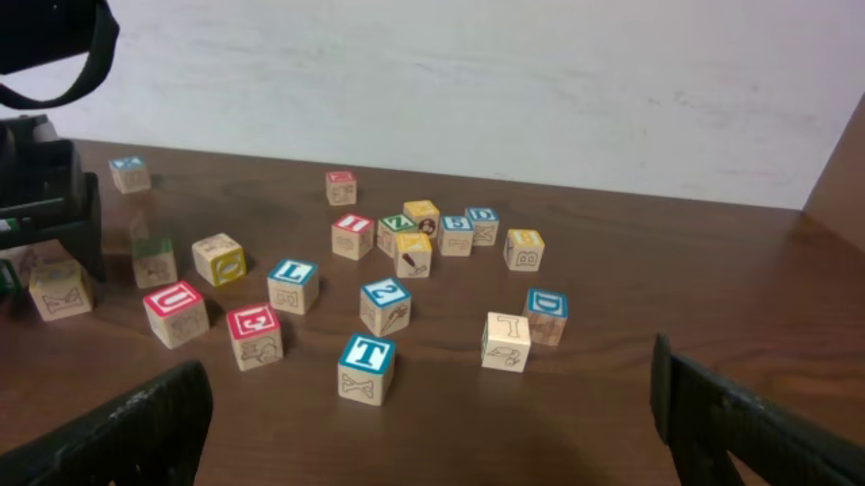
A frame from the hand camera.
What lateral offset separates the red-lettered block at [253, 323] from the gripper's fingertips?
Options: right by 0.120 metres | left by 0.120 metres
left by 0.120 metres

Left or right: where is the cube at [365, 369] relative to the jaws?
Options: right | left
left

depth from camera for the red-lettered block at [253, 323]
Options: 0.080 metres | 0.154 metres | 0.572 metres | 0.296 metres
0.296 metres

How far must you still advance to be level with the cube at [365, 369]?
Options: 0.142 metres | 0.082 metres | 0.248 metres | 0.047 metres
0.142 metres

